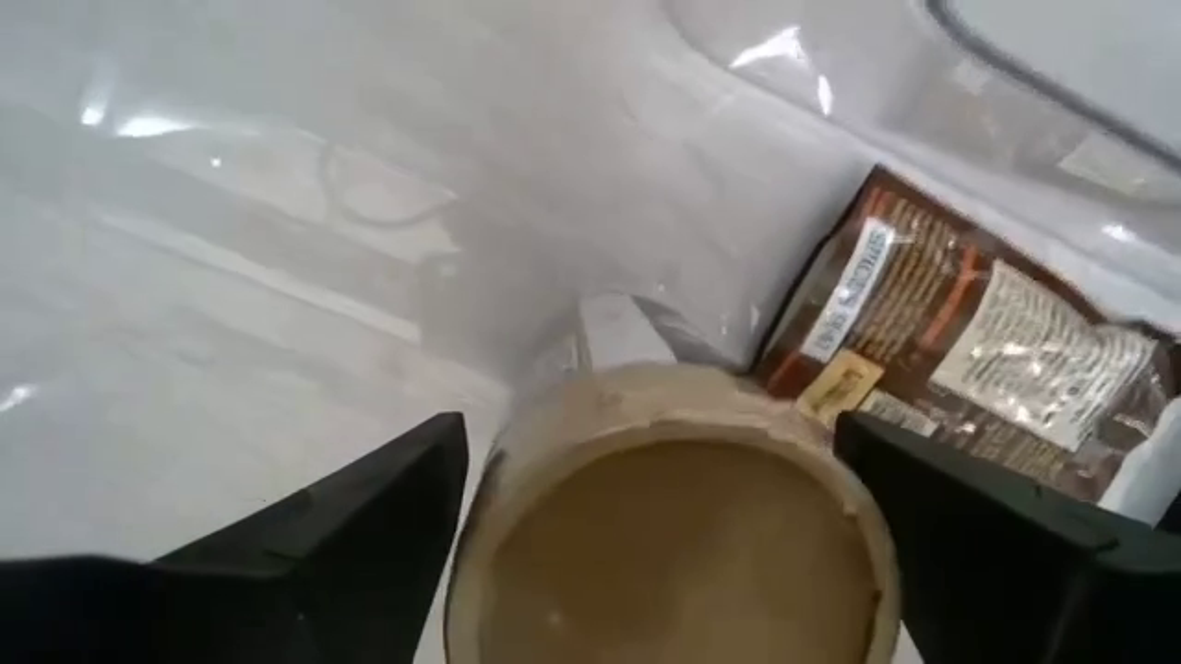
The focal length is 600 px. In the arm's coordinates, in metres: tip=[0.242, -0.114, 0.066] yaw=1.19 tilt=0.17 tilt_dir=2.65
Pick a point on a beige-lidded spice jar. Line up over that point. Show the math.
Beige-lidded spice jar: at (674, 537)
Where the gripper would land: (654, 436)
Gap right in the picture ≈ 0.002 m
Gap up in the picture ≈ -0.013 m
Picture right, in the arm's axes = (cos(yaw), sin(yaw)) = (cos(1.19), sin(1.19)) = (0.372, 0.928)
Picture up, in the arm's axes = (-sin(yaw), cos(yaw)) = (-0.928, 0.372)
Move = gap right × picture right + gap up × picture up = 0.002 × (0.372, 0.928) + (-0.013) × (-0.928, 0.372) = (0.013, -0.003) m
New position = tip + move = (0.242, -0.114) + (0.013, -0.003) = (0.255, -0.117) m
Length of the move = √(0.013² + (-0.003)²) = 0.013 m
Lined up before the move (within 0.02 m)? 0.013 < 0.02, so yes
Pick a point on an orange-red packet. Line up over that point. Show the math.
Orange-red packet: at (960, 351)
Where the gripper would land: (654, 436)
Gap right in the picture ≈ 0.101 m
Gap up in the picture ≈ 0.000 m
Picture right, in the arm's axes = (cos(yaw), sin(yaw)) = (cos(1.19), sin(1.19)) = (0.372, 0.928)
Picture up, in the arm's axes = (-sin(yaw), cos(yaw)) = (-0.928, 0.372)
Move = gap right × picture right + gap up × picture up = 0.101 × (0.372, 0.928) + 0.000 × (-0.928, 0.372) = (0.038, 0.094) m
New position = tip + move = (0.242, -0.114) + (0.038, 0.094) = (0.280, -0.020) m
Length of the move = √(0.038² + 0.094²) = 0.101 m
Lined up before the move (within 0.02 m)? 0.101 ≥ 0.02, so no
